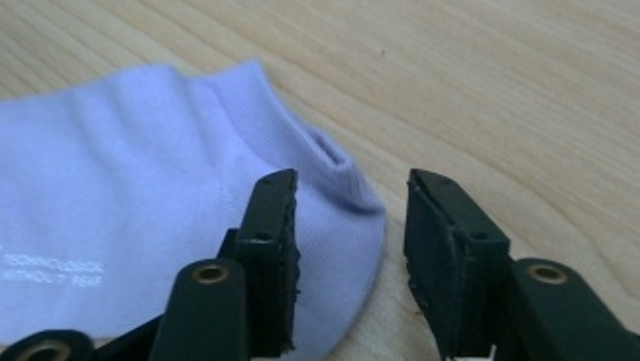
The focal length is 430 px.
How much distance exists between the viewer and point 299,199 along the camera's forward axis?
10.7 cm

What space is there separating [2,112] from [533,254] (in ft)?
0.553

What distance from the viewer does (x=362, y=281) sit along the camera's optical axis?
0.328 ft

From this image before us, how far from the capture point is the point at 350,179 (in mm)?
103

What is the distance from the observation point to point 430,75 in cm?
14.3

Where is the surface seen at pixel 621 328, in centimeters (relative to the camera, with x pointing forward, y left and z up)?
(5.7, -4.0, -2.0)

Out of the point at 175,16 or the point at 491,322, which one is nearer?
the point at 491,322

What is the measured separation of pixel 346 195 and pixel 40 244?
0.253 ft

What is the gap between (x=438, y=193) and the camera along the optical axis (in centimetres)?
8.6

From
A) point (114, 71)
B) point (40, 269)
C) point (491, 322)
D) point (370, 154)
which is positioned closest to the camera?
point (491, 322)

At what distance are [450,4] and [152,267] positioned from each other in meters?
0.135

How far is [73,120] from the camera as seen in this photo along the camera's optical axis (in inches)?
5.18

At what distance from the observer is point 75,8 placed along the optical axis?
17.2cm

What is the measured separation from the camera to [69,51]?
162 millimetres

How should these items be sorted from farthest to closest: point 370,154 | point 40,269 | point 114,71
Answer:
point 114,71
point 370,154
point 40,269

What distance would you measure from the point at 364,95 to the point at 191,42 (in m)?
0.069

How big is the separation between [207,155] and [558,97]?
4.34 inches

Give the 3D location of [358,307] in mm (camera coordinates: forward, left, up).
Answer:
(109, -10, -32)

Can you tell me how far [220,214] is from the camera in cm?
10.3

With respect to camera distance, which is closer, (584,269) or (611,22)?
(584,269)

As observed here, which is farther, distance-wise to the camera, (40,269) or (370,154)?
(370,154)

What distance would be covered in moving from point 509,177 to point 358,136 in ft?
0.152

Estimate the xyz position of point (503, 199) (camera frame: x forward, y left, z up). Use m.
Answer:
(0.122, -0.052, -0.005)
